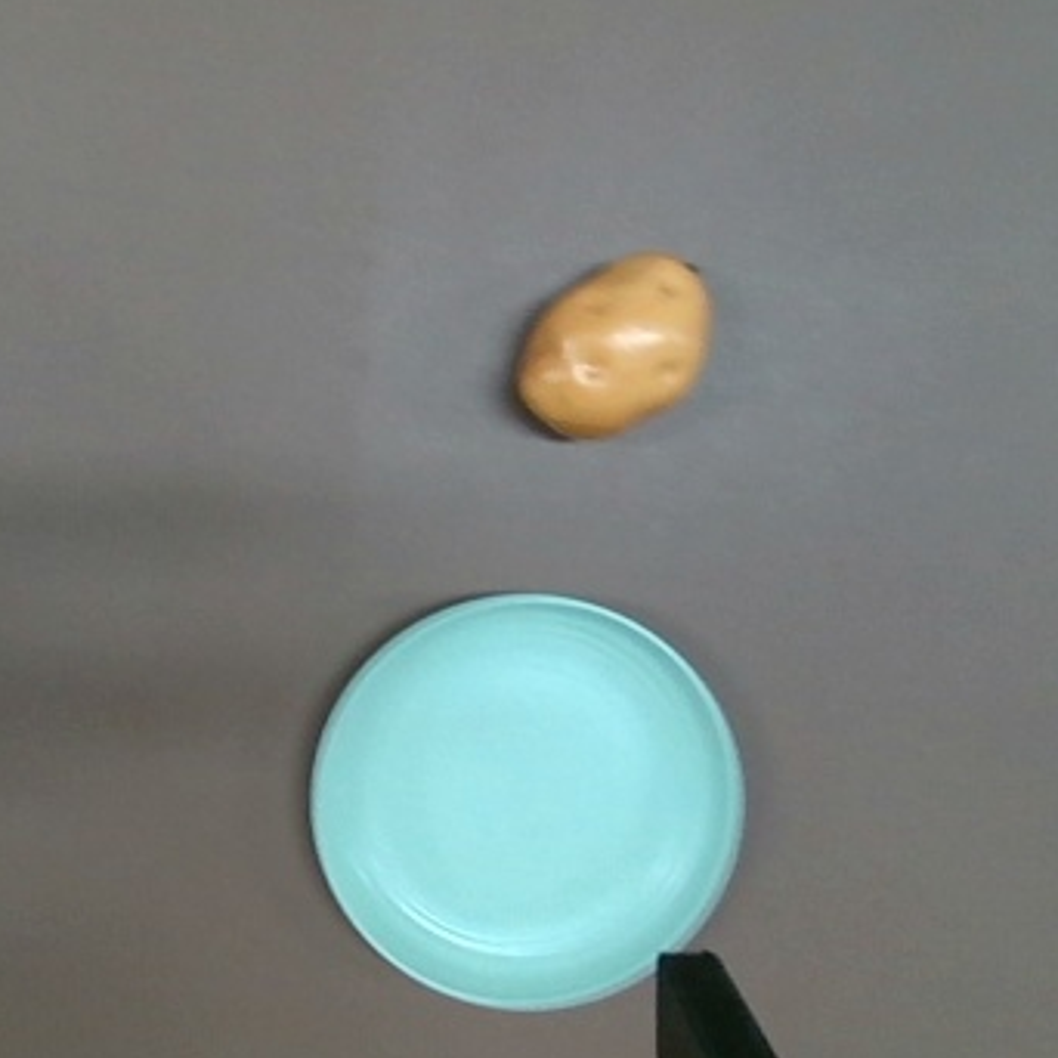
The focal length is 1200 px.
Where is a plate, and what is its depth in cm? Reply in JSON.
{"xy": [524, 796], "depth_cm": 56.8}
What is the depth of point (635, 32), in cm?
54.3
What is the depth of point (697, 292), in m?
0.515
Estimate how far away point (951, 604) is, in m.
0.570
